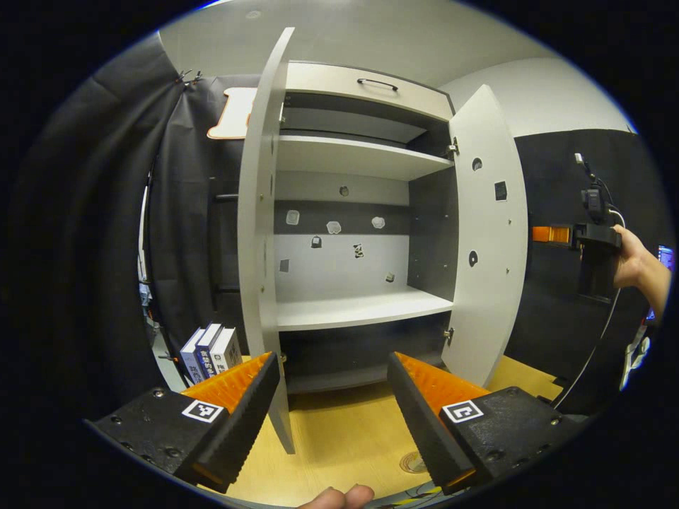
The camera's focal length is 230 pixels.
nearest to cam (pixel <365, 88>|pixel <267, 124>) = pixel <267, 124>
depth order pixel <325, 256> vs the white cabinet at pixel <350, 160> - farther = pixel <325, 256>
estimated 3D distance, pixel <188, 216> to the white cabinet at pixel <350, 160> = 0.559 metres
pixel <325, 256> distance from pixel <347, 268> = 0.088 metres
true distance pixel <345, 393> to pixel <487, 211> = 0.667 metres
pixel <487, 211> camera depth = 0.420 metres
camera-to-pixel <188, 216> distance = 0.630 metres
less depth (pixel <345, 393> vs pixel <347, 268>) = pixel <345, 393>
